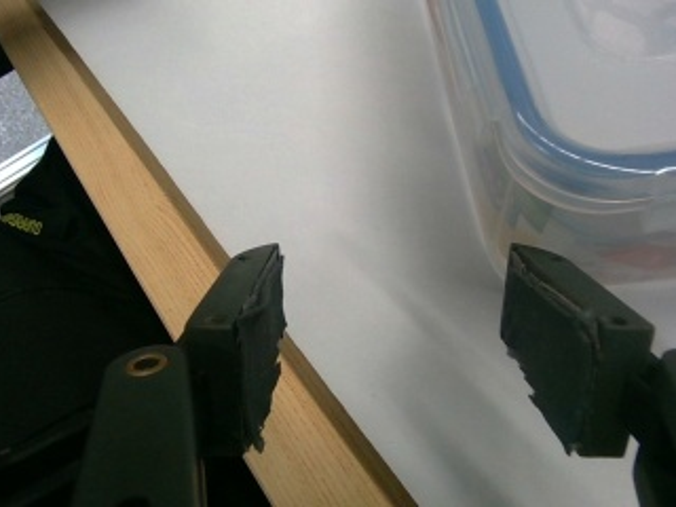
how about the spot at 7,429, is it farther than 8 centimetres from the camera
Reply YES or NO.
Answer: YES
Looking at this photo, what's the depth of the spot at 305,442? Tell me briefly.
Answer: 13.9 centimetres or so.
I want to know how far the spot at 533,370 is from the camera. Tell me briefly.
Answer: Estimated at 8.6 centimetres.
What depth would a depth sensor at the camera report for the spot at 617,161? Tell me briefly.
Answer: 7.9 centimetres, roughly.
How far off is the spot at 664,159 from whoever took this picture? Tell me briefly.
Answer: Approximately 7.7 centimetres.
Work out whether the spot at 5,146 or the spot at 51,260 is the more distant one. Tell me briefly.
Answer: Probably the spot at 5,146.
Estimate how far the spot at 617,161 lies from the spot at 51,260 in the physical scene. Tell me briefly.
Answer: About 22.3 centimetres apart.
